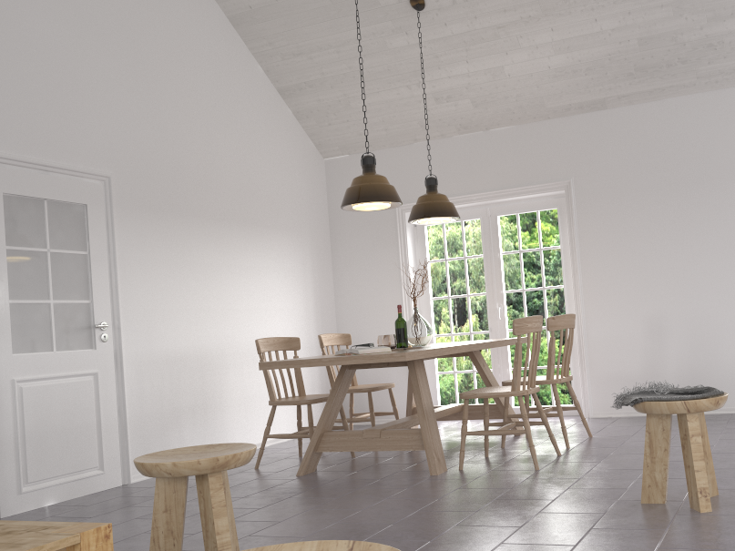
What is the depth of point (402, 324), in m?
5.452
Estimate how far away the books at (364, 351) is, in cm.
504.6
